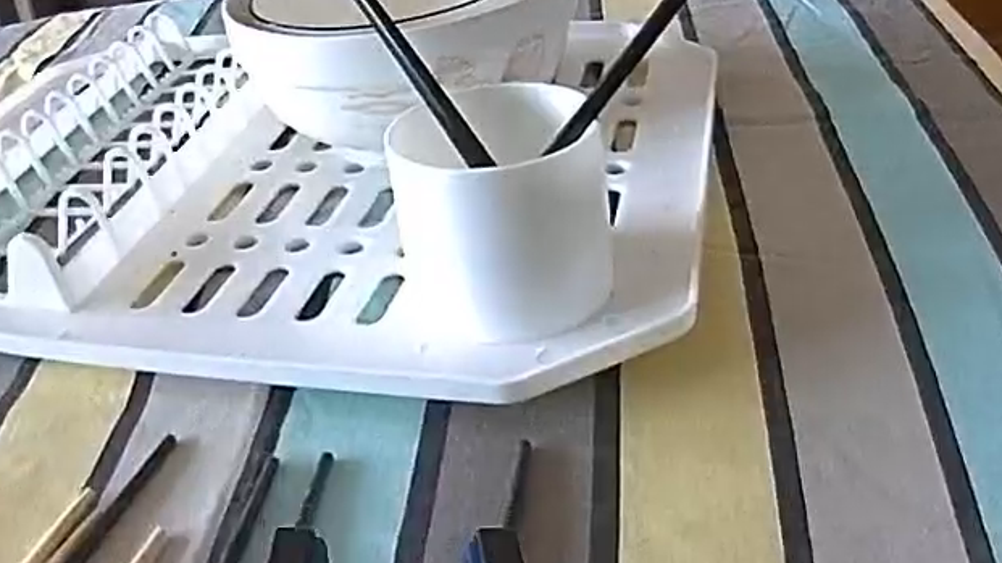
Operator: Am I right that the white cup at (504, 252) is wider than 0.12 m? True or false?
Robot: False.
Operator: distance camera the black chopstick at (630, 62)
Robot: Around 0.280 m.
